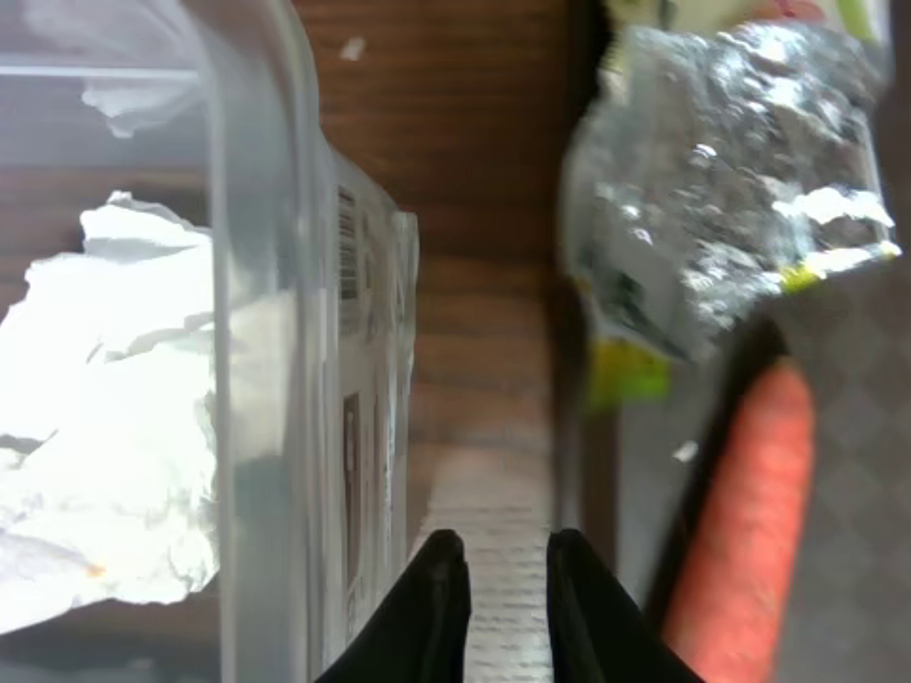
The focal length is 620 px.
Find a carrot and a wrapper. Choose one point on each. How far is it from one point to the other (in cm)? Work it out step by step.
Carrot: pixel (731, 590), depth ≈ 13.4 cm
Wrapper: pixel (725, 205), depth ≈ 12.1 cm
Gap in the image plane ≈ 8.1 cm
Depth gap = 13.4 − 12.1 = 1.3 cm
Distance = √(gap in the image plane² + depth gap²) = √(8.1² + 1.3²) = 8.2 cm
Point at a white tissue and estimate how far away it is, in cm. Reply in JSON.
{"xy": [59, 513], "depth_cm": 14.5}
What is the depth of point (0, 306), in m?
0.160
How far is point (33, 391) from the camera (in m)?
0.145
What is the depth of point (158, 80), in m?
0.153
